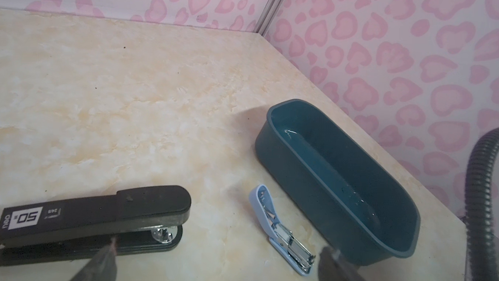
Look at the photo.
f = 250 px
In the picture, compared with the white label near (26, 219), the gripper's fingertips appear lower.
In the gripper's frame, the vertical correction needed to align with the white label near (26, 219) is 5.8 centimetres down.
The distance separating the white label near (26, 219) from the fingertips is 16.9 centimetres.
